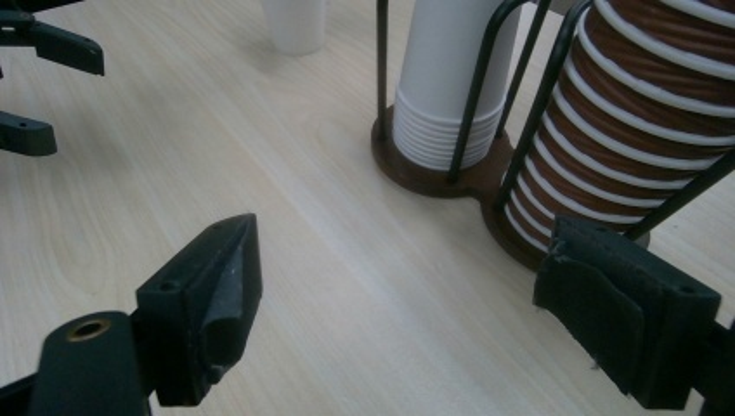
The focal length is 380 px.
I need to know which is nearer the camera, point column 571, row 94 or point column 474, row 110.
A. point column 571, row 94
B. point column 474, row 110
A.
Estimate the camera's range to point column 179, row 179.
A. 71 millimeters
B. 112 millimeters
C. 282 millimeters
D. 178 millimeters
C.
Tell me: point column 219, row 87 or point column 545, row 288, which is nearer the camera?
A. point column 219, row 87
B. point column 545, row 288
B.
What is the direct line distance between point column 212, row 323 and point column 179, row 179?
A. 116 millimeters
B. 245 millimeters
B.
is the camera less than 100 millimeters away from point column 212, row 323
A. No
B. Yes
B.
